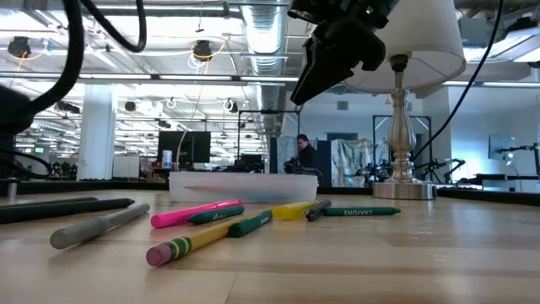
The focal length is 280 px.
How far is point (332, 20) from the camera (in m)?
0.324
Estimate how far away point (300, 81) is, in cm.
38.2
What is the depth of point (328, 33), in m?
0.281
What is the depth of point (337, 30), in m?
0.269
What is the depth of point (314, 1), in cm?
30.4
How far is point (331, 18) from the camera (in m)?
0.328
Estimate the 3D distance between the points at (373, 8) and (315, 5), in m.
0.071
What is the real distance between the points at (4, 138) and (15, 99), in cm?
3.7
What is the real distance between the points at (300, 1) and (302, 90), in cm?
10.2
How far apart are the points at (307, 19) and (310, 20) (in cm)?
0.4
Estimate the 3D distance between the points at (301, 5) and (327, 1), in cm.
3.2
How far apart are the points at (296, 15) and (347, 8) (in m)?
0.067
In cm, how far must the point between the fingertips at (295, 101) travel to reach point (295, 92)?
1.6
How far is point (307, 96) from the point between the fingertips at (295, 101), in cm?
2.4
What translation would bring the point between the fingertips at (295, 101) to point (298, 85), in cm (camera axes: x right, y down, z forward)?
0.4, -2.3, 0.6
